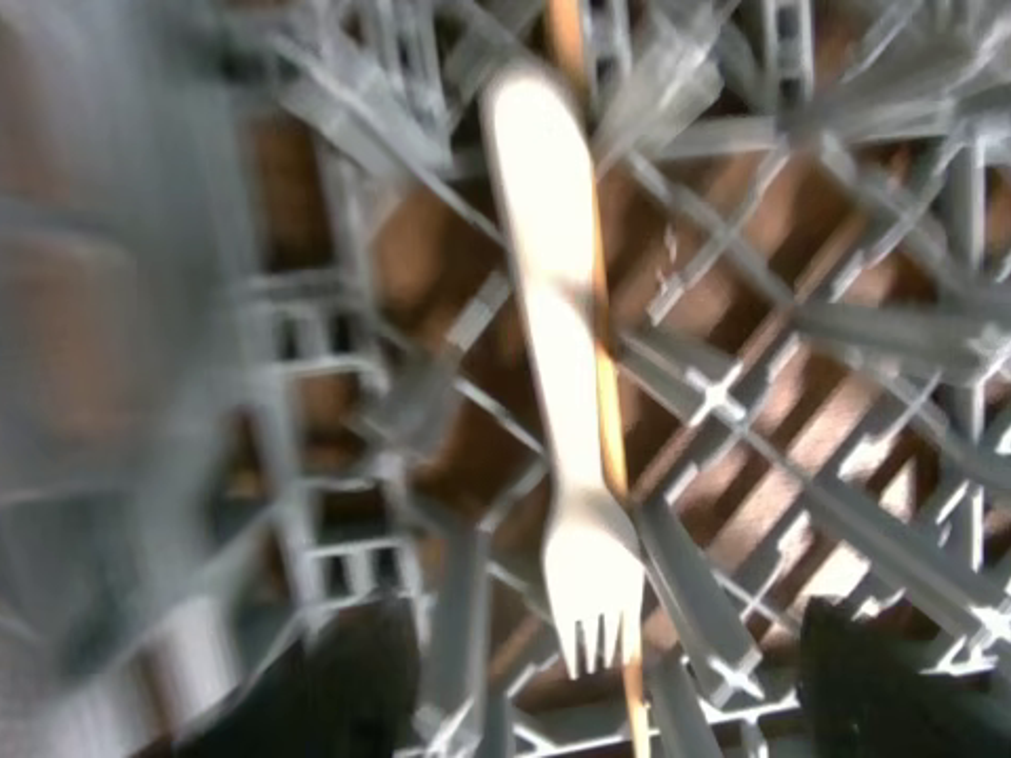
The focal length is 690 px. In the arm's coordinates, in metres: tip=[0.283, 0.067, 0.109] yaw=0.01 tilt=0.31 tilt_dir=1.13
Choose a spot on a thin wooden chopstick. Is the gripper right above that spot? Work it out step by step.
Thin wooden chopstick: pixel (609, 453)
Going straight down, the gripper lands at: (558, 464)
Offset right in the picture ≈ 0.014 m
Offset up in the picture ≈ 0.002 m
Picture right, in the arm's axes = (cos(yaw), sin(yaw)) = (cos(0.01), sin(0.01)) = (1.000, 0.010)
Picture up, in the arm's axes = (-sin(yaw), cos(yaw)) = (-0.010, 1.000)
Move = offset right * picture right + offset up * picture up = 0.014 * (1.000, 0.010) + 0.002 * (-0.010, 1.000) = (0.014, 0.002) m
Goal = tip + move = (0.283, 0.067) + (0.014, 0.002) = (0.297, 0.069) m
Distance to move = sqrt(0.014^2 + 0.002^2) = 0.014 m
Lined up (within 0.02 m)? 0.014 < 0.02, so yes
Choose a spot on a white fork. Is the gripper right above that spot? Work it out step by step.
White fork: pixel (561, 335)
Going straight down, the gripper lands at: (558, 464)
Offset right in the picture ≈ 0.000 m
Offset up in the picture ≈ 0.034 m
Picture right, in the arm's axes = (cos(yaw), sin(yaw)) = (cos(0.01), sin(0.01)) = (1.000, 0.010)
Picture up, in the arm's axes = (-sin(yaw), cos(yaw)) = (-0.010, 1.000)
Move = offset right * picture right + offset up * picture up = 0.000 * (1.000, 0.010) + 0.034 * (-0.010, 1.000) = (0.000, 0.034) m
Goal = tip + move = (0.283, 0.067) + (0.000, 0.034) = (0.283, 0.101) m
Distance to move = sqrt(0.000^2 + 0.034^2) = 0.034 m
Lined up (within 0.02 m)? 0.034 >= 0.02, so no
